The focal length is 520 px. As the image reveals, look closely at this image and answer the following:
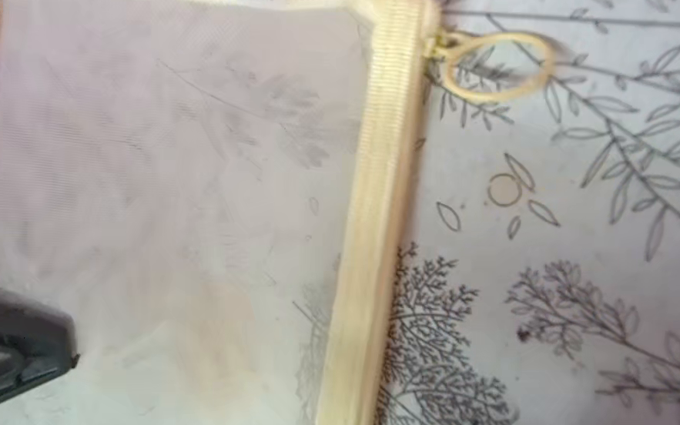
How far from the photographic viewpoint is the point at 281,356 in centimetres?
15.8

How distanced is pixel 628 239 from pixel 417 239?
4.5 cm

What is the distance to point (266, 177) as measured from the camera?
6.50 inches

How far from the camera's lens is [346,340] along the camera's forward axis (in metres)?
0.14

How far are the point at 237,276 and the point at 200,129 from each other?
0.05 m

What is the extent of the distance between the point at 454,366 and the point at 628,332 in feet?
0.12

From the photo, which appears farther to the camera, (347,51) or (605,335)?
(347,51)

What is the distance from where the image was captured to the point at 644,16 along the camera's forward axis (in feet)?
0.41

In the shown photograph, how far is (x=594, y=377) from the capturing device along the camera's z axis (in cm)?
12.3

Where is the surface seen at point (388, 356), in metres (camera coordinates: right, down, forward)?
(0.011, 0.035, 0.144)

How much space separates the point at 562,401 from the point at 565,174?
46 mm

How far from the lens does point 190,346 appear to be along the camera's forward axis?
17.4 cm

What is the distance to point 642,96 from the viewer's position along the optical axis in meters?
0.12

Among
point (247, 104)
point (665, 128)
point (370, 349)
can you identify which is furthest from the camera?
point (247, 104)

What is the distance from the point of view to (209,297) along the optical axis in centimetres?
17.2

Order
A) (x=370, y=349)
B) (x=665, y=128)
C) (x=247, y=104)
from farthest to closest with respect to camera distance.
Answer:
1. (x=247, y=104)
2. (x=370, y=349)
3. (x=665, y=128)

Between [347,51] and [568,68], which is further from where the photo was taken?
[347,51]

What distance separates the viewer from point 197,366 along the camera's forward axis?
17.2cm

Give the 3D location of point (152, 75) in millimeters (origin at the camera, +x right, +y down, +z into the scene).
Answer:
(-69, -47, 179)

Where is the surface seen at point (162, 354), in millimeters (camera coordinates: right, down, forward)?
(-64, 48, 180)

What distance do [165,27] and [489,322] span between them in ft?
0.44
